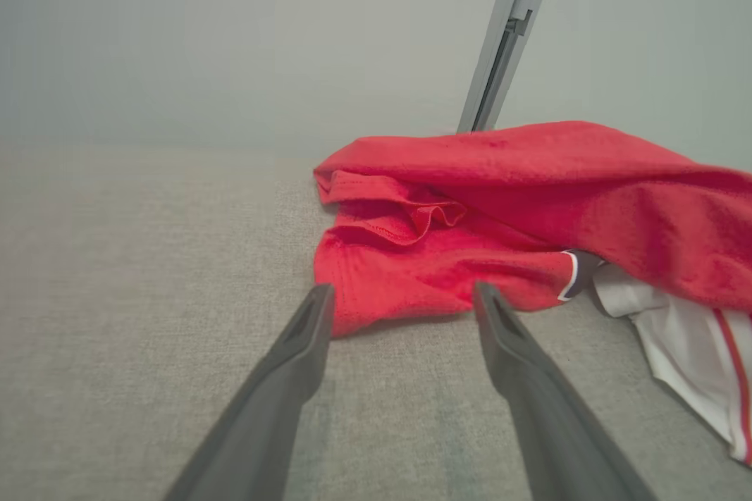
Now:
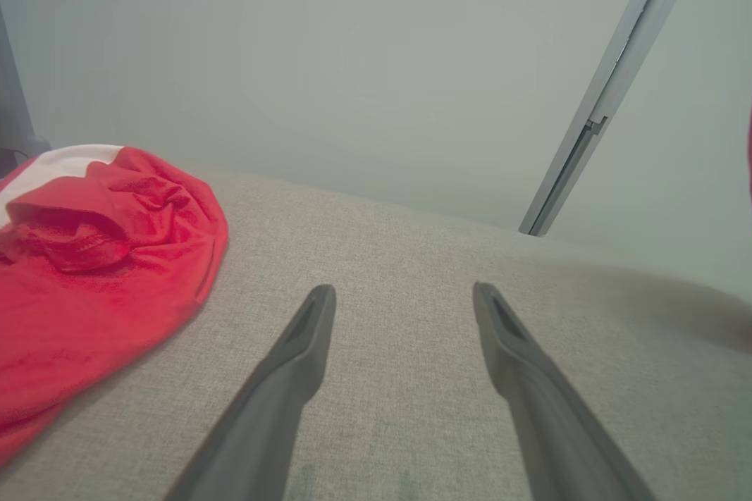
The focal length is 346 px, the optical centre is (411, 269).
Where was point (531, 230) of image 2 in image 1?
hidden
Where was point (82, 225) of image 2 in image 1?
out of view
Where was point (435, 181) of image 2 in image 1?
[332, 118]
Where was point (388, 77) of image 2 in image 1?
out of view
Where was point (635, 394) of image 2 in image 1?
[609, 410]
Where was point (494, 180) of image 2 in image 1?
[407, 107]
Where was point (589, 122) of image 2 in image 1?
[512, 21]
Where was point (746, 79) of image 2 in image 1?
out of view
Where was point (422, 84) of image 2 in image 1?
out of view
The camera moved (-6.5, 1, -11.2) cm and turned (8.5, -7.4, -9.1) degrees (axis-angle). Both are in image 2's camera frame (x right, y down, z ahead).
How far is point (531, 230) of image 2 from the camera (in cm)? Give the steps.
Match in image 1: hidden, so can't triangulate
Estimated depth ≈ 77.3 cm
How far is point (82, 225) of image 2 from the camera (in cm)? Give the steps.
Match in image 1: out of view, so can't triangulate
Estimated depth ≈ 17.9 cm
